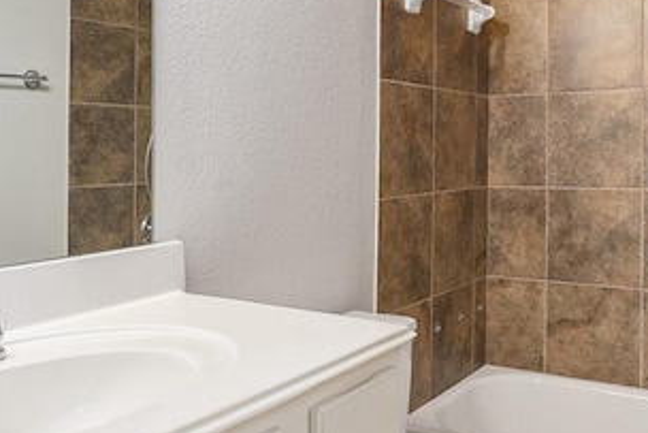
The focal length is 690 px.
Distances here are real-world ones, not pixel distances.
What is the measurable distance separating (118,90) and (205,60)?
20 centimetres

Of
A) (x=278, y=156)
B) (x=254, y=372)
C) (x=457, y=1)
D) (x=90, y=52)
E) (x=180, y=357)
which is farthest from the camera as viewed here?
(x=457, y=1)

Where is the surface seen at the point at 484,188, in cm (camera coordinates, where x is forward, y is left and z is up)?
(248, -59, 10)

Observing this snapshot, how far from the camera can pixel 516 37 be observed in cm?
241

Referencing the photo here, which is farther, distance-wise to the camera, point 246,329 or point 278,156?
point 278,156

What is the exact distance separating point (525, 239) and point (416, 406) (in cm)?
74

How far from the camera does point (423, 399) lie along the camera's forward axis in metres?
2.13

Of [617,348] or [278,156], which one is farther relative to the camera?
[617,348]

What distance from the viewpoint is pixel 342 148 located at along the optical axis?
1.74 meters

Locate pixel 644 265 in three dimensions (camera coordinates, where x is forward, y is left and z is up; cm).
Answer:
(221, -105, -16)

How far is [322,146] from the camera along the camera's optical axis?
1.67m

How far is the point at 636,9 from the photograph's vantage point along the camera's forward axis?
2164 millimetres

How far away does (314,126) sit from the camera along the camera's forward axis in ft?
5.40

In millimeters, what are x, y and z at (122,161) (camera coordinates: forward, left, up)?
(1247, 351, 101)

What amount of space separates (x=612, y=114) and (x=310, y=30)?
1178 millimetres

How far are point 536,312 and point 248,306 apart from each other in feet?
5.05

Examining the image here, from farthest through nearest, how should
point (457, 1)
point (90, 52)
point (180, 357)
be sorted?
point (457, 1), point (90, 52), point (180, 357)

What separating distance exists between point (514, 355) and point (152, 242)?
1613 mm

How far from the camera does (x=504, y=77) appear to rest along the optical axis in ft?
8.02

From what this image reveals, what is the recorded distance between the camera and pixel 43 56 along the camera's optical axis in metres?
1.15

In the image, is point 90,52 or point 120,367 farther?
point 90,52

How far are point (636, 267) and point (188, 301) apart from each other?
1.59 metres

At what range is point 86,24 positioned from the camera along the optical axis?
1198 mm
